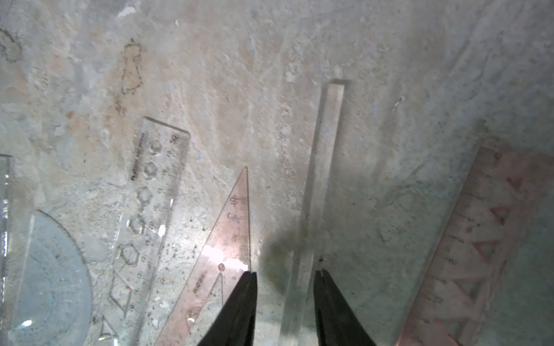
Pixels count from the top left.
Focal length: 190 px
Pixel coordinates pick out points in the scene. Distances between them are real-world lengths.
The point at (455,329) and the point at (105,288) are 19.7 cm apart.
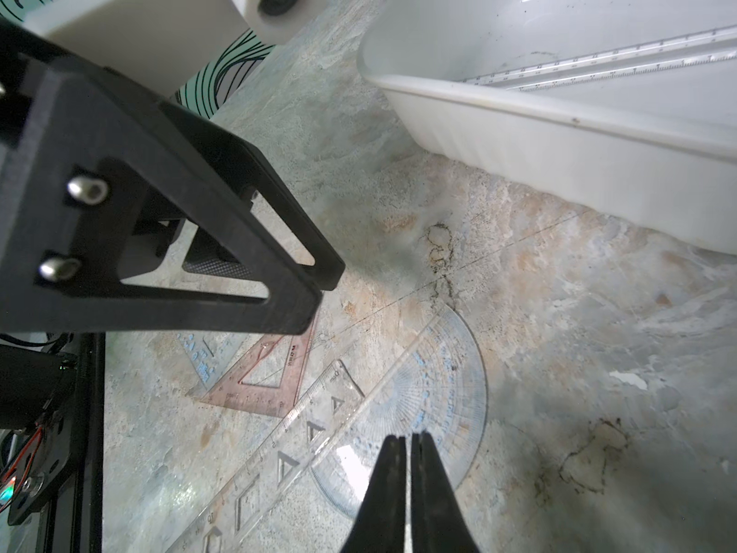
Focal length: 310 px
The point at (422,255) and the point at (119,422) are 28.0 cm apart.
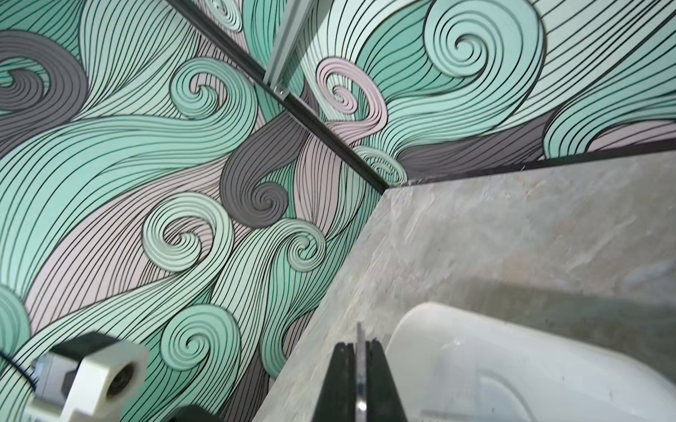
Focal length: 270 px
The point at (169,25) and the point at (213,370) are 70.3 cm apart.
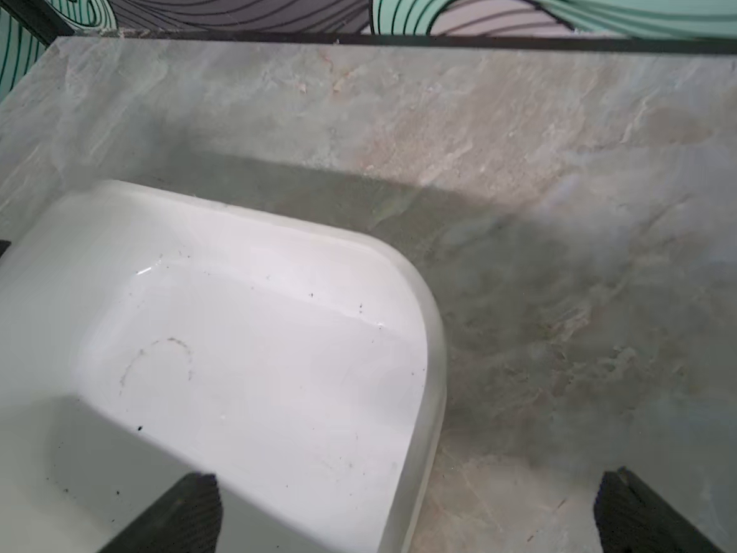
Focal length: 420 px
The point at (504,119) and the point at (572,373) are 13.8 cm apart.
